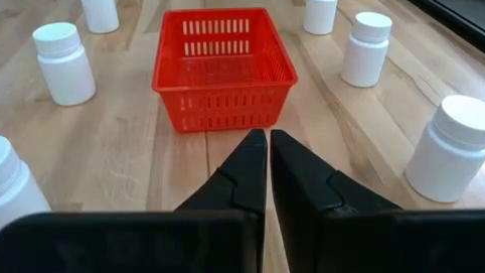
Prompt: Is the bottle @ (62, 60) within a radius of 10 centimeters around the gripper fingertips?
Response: no

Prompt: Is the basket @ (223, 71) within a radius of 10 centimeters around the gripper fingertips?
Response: no

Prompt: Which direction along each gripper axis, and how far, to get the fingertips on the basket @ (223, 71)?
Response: left 3.3 centimeters, down 5.1 centimeters and forward 25.4 centimeters

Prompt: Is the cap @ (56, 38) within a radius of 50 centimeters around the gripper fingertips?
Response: yes

